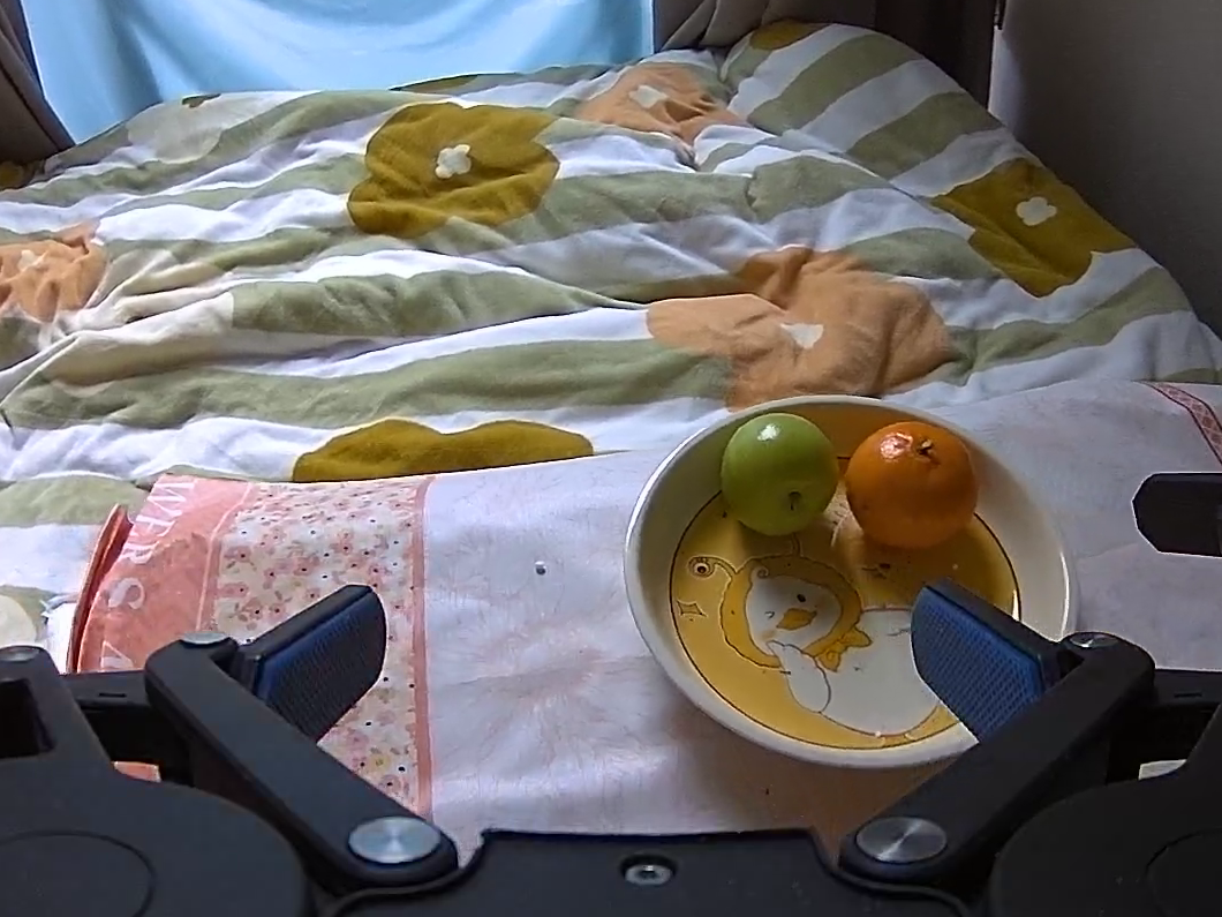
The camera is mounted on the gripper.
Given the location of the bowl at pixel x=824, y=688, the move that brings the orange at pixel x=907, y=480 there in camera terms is 4.0 cm left, 8.4 cm down and 2.6 cm back.
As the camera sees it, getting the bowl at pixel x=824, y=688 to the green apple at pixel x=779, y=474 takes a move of 1.6 cm left, 8.7 cm up and 3.5 cm forward.
